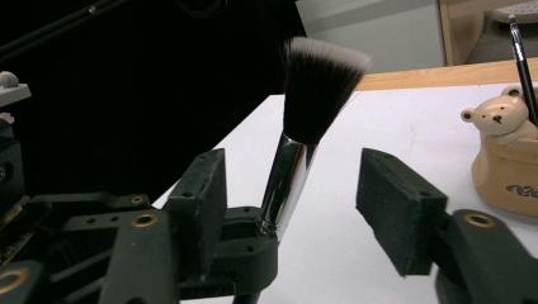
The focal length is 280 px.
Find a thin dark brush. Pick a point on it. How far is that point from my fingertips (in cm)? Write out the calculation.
Where the fingertips would meet: at (290, 168), depth ≈ 11.2 cm
Thin dark brush: at (325, 66), depth ≈ 8.0 cm
Forward = object depth - fingertip depth = 8.0 - 11.2 = -3.2 cm
Right of the fingertips ≈ 0.8 cm
Down from the fingertips ≈ -3.1 cm
Total distance = √(forward² + right² + down²) = √((-3.2)² + 0.8² + (-3.1)²) = 4.5 cm
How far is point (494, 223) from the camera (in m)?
0.064
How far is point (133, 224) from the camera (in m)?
0.068
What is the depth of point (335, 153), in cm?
37.8
